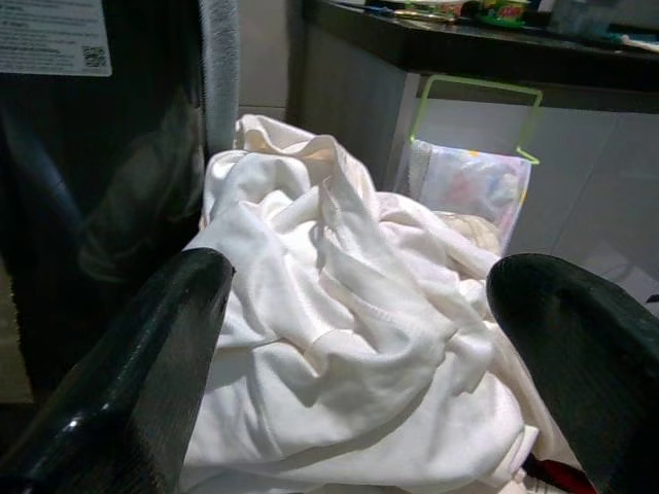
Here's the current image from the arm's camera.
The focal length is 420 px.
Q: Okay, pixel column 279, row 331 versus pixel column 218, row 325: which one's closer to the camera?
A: pixel column 218, row 325
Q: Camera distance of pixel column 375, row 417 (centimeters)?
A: 19.7 centimeters
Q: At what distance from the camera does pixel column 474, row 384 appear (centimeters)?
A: 24.1 centimeters
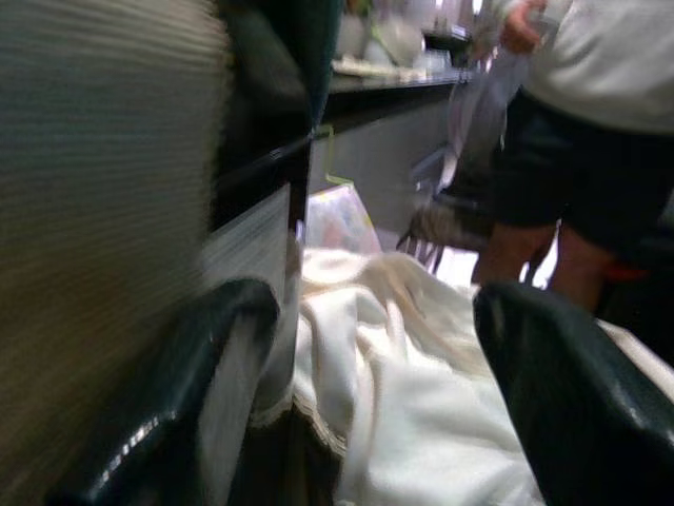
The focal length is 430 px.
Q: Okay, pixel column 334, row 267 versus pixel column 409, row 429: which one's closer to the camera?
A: pixel column 409, row 429
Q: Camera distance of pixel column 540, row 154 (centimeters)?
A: 93.7 centimeters
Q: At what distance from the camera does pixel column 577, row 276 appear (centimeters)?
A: 111.8 centimeters
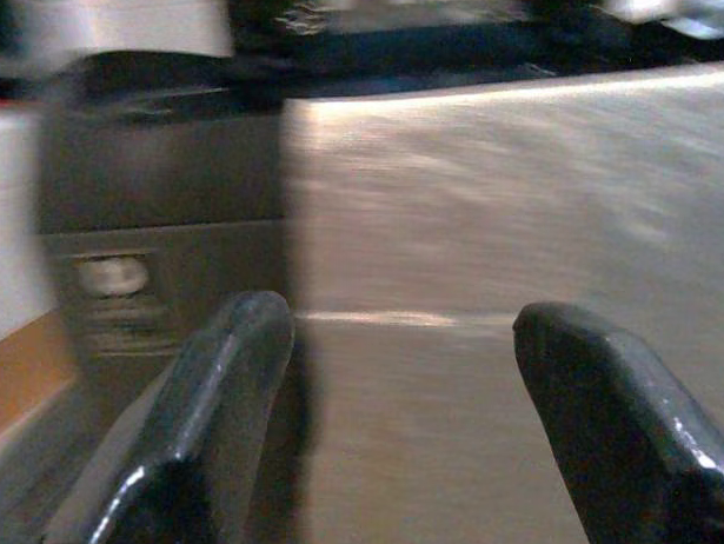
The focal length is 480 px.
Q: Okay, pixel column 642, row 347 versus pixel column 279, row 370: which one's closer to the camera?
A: pixel column 642, row 347
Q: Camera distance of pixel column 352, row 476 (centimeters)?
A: 29.1 centimeters
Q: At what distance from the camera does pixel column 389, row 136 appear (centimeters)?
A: 24.4 centimeters
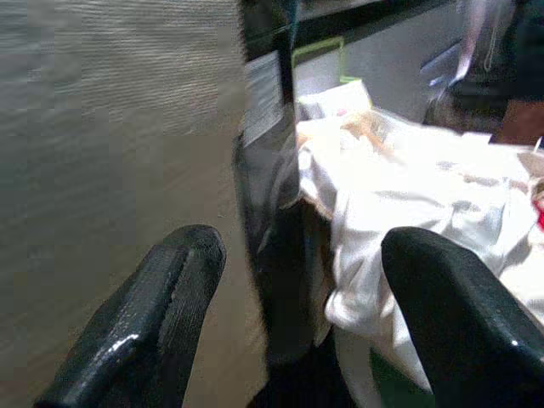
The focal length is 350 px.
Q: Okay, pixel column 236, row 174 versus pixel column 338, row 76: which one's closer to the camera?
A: pixel column 236, row 174
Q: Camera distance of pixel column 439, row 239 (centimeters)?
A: 8.6 centimeters
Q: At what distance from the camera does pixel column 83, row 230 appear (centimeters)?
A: 15.1 centimeters
